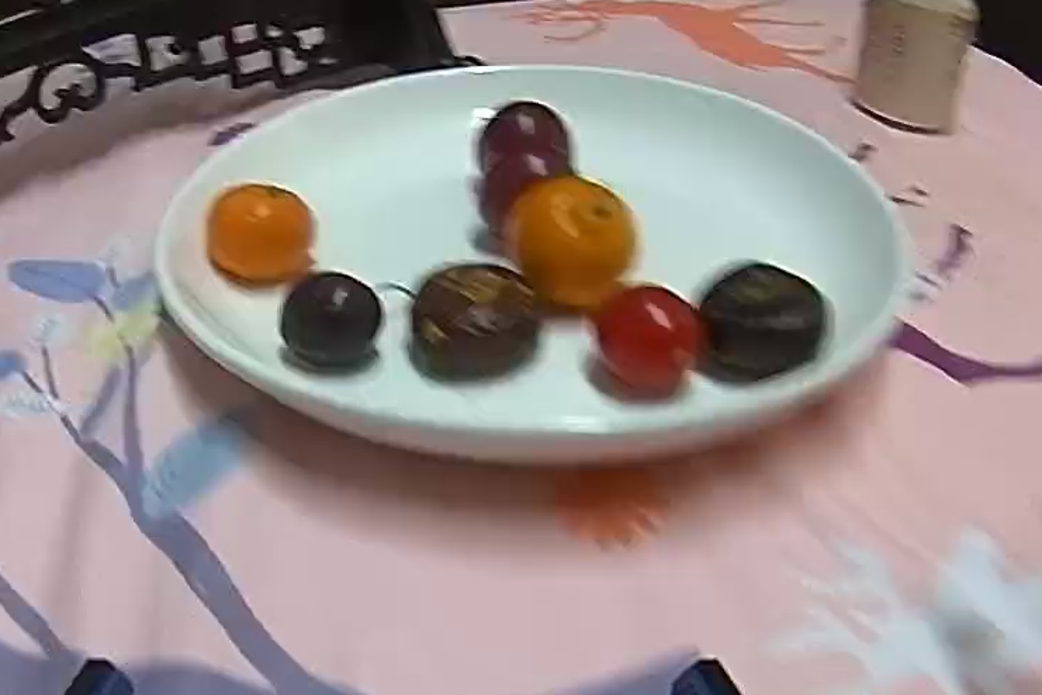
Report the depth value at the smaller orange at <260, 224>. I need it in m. 0.28 m
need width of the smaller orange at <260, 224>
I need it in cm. 4 cm
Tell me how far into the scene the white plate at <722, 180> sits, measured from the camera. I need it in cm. 33 cm
